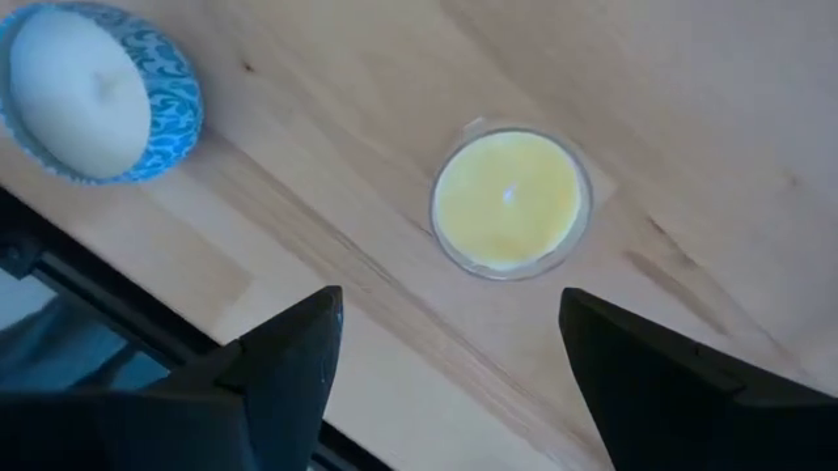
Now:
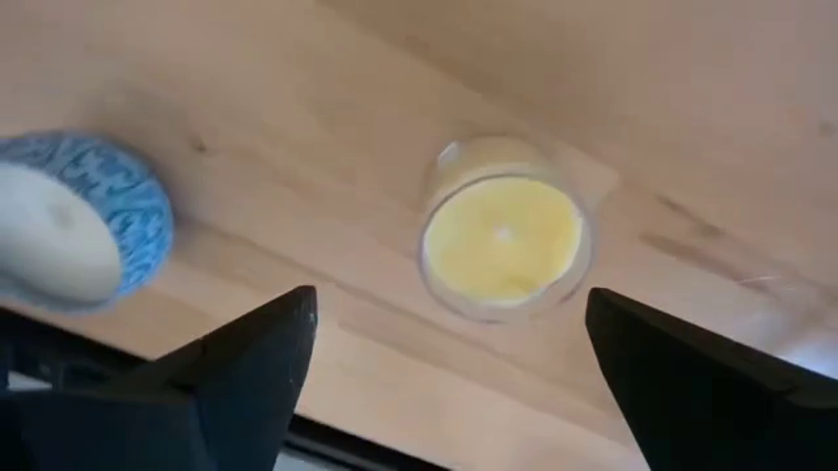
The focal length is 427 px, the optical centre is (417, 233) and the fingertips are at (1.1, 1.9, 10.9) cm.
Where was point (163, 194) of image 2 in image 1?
[200, 97]
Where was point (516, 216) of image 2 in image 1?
[525, 178]
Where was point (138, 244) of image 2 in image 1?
[168, 127]
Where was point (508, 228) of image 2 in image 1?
[515, 189]
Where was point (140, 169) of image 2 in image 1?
[189, 67]
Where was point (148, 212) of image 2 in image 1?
[186, 105]
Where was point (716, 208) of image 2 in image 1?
[696, 240]
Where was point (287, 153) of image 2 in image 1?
[325, 91]
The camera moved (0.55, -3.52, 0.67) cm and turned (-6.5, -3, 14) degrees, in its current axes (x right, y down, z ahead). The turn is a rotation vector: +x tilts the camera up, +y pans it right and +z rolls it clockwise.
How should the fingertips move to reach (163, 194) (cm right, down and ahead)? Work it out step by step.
Same point in image 1: (200, 97)
Lens distortion: small
Without the rotation = (200, 97) rotated by (6.5, 3, -14) degrees = (188, 102)
Shift in y = 102 - 194 = -92 px
Pixels from centre = 102 - 233 = -131 px
Depth = (focal length × move down - pixels from centre × move ahead) / shift = (427 × (-3.52) - (-131) × 0.67) / (-92) = (-1503.04 - (-87.77)) / (-92) = -1415.27 / (-92) = 15.4 cm
Right of the camera = (x - centre x) × depth / focal length = (163 - 417) × 15.4 / 427 = -9.2 cm
Down from the camera = (y - centre y) × depth / focal length = (194 - 233) × 15.4 / 427 = -1.4 cm
From the fingertips = (right, down, depth) - fingertips = (-9.2, -1.4, 15.4) - (1.1, 1.9, 10.9) = (-10.3, -3.3, 4.5) cm
If I closed now, would that point be between the fingertips? no
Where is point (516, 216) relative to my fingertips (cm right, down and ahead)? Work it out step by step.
Same point in image 1: (525, 178)
Lens distortion: small
Without the rotation = (525, 178) rotated by (6.5, 3, -14) degrees = (529, 99)
Shift in y = 99 - 216 = -117 px
Pixels from centre = 99 - 233 = -134 px
Depth = (focal length × move down - pixels from centre × move ahead) / shift = (427 × (-3.52) - (-134) × 0.67) / (-117) = (-1503.04 - (-89.78)) / (-117) = -1413.26 / (-117) = 12.1 cm
Right of the camera = (x - centre x) × depth / focal length = (516 - 417) × 12.1 / 427 = 2.8 cm
Down from the camera = (y - centre y) × depth / focal length = (216 - 233) × 12.1 / 427 = -0.5 cm
From the fingertips = (right, down, depth) - fingertips = (2.8, -0.5, 12.1) - (1.1, 1.9, 10.9) = (1.7, -2.4, 1.2) cm
If I closed now, would that point be between the fingertips? no
